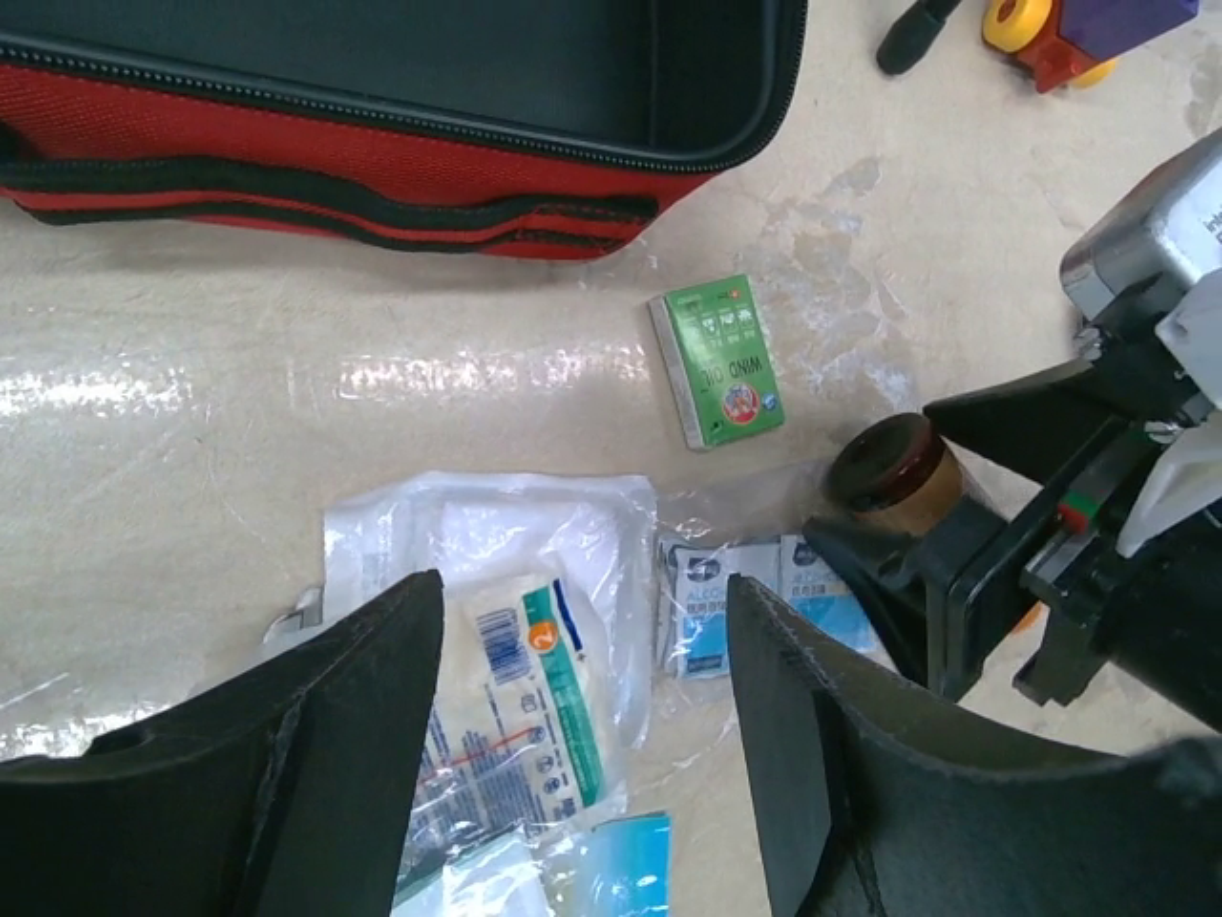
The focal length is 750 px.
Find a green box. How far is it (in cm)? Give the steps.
Location: (715, 352)
Endpoints: (696, 287), (738, 438)
Size in the image = √((738 - 696)² + (438 - 287)²) = 157 px
True size ≈ 5.6 cm
Depth = focal length · true size / size in the image = 750 · 5.6 / 157 = 26.8 cm
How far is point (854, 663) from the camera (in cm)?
9.7
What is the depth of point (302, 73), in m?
0.227
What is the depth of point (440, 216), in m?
0.198
